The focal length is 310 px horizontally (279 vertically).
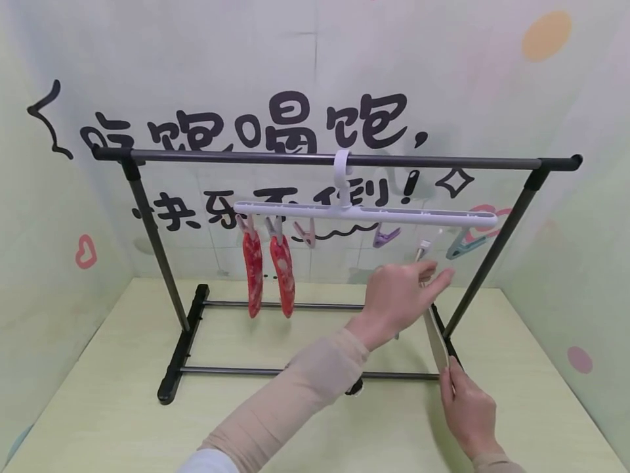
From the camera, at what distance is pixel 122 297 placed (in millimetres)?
773

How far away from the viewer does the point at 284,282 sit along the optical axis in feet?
1.864

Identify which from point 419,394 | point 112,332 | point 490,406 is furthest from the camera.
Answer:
point 112,332

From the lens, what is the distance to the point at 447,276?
415mm

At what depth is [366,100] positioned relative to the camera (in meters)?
0.533

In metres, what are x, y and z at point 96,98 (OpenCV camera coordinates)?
(-0.382, -0.266, 0.516)

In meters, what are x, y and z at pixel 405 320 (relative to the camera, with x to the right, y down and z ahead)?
(0.107, 0.110, 0.384)

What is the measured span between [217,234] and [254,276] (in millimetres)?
208

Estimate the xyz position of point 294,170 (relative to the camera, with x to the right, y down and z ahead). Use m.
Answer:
(-0.042, -0.147, 0.629)

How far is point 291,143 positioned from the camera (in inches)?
22.90

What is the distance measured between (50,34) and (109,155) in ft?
0.939

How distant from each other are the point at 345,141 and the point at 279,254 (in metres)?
0.257

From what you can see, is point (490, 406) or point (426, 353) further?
point (426, 353)

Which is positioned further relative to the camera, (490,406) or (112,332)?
(112,332)

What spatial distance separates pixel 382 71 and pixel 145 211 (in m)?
0.448

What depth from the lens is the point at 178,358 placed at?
63.3cm

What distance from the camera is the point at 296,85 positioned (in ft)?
1.707

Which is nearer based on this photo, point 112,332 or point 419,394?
point 419,394

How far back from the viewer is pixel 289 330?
729 mm

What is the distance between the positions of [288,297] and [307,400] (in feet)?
0.860

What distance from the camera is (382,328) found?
1.237 feet

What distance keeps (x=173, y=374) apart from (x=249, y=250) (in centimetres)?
31.5

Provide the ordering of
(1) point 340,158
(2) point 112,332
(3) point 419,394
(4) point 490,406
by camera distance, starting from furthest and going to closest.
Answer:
(2) point 112,332
(3) point 419,394
(4) point 490,406
(1) point 340,158
